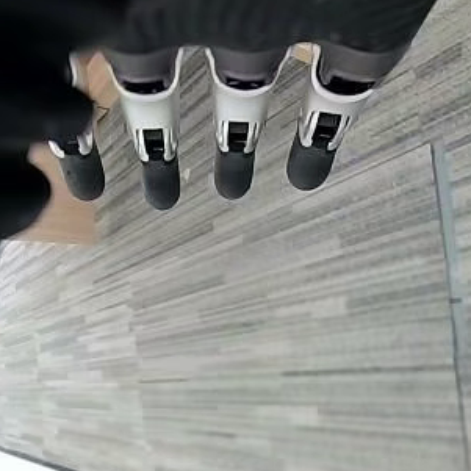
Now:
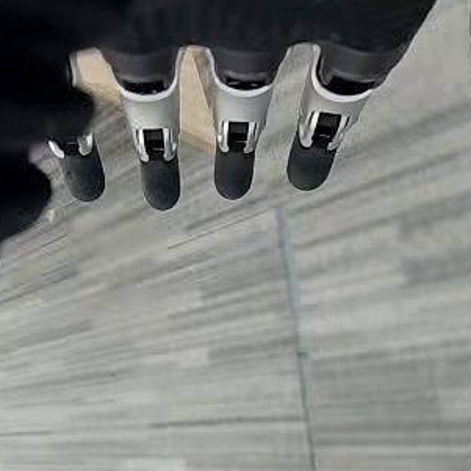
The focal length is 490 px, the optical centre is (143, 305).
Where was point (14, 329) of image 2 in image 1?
[152, 285]
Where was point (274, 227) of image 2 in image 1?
[427, 164]
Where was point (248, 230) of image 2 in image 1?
[395, 170]
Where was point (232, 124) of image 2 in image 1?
on the gripper
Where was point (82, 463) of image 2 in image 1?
[216, 409]
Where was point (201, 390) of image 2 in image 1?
[338, 339]
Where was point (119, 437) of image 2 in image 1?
[252, 385]
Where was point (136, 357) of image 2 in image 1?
[271, 307]
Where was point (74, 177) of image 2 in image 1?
on the gripper
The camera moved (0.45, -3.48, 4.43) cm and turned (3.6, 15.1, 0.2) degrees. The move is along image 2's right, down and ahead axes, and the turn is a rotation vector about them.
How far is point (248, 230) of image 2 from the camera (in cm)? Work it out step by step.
In image 1: (395, 170)
Lens distortion: small
Corrected for the turn = (395, 170) rotated by (-3.6, -15.1, -0.2) degrees = (245, 213)
Shift in y = 213 − 230 = -17 px
Pixels from centre = 213 − 305 = -92 px
Depth = (focal length × move down − pixels from centre × move ahead) / shift = (490 × (-3.48) − (-92) × 4.43) / (-17) = (-1705.2 − (-407.56)) / (-17) = -1297.64 / (-17) = 76.3 cm
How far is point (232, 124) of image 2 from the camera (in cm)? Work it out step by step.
In image 1: it moves with the camera, so can't triangulate
Estimated depth ≈ 16.3 cm
